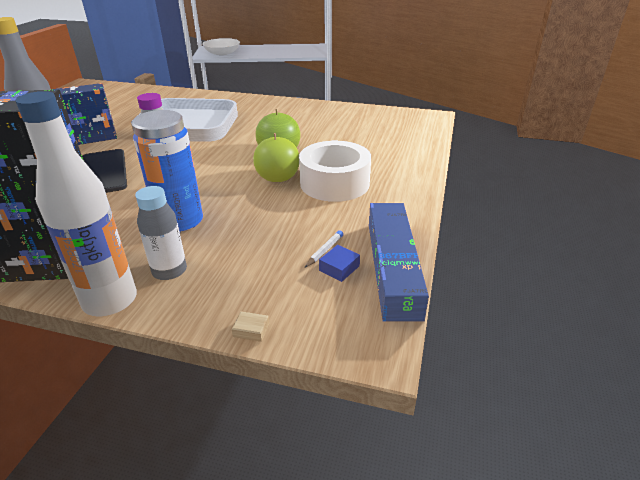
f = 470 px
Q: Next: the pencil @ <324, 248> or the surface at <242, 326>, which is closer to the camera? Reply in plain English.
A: Comparing the pencil @ <324, 248> and the surface at <242, 326>, the smaller distance from the camera belongs to the surface at <242, 326>.
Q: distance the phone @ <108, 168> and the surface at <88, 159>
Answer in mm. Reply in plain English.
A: The actual distance between the phone @ <108, 168> and the surface at <88, 159> is close to 57 millimetres.
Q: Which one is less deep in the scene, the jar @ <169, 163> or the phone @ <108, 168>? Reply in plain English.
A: The nearer to the camera, of the jar @ <169, 163> and the phone @ <108, 168>, is the jar.
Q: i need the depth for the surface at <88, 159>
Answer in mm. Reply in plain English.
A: Relative to the camera, the surface at <88, 159> sits at a depth of 803 millimetres.
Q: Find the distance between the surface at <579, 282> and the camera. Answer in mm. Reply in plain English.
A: The distance from the camera to the surface at <579, 282> is 1725 millimetres.
